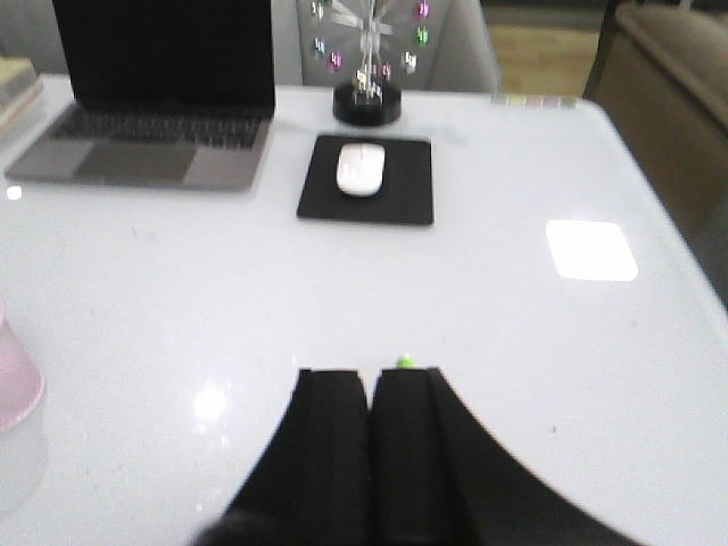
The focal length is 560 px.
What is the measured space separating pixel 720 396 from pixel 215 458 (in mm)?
437

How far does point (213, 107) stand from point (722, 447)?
740mm

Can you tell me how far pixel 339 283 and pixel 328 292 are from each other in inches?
0.69

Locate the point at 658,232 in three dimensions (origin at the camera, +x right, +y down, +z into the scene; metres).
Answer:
(0.347, -0.032, 0.659)

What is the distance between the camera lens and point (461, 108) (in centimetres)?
87.4

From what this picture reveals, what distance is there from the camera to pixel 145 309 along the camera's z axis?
1.803ft

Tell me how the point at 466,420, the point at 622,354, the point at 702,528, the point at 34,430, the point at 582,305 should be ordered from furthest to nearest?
the point at 582,305
the point at 622,354
the point at 34,430
the point at 702,528
the point at 466,420

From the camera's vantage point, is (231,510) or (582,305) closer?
(231,510)

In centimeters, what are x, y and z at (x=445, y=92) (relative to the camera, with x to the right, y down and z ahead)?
(15.1, -29.6, 99.6)

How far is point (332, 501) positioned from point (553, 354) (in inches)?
19.28

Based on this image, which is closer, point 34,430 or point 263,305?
point 34,430

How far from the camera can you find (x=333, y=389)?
10.6cm

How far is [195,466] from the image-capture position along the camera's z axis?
1.432 ft

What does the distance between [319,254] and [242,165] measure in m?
0.19

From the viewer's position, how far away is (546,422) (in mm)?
475

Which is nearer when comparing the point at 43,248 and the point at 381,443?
the point at 381,443

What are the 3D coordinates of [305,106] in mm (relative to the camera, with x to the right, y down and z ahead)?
(-85, -237, 868)

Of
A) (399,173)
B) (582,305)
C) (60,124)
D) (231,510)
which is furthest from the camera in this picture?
(60,124)

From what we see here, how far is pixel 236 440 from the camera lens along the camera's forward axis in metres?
0.45

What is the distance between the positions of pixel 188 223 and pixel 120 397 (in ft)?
0.76

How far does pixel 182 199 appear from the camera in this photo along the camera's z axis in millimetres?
678

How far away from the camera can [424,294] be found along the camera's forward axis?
57.7 centimetres

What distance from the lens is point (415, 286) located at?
1.917 ft
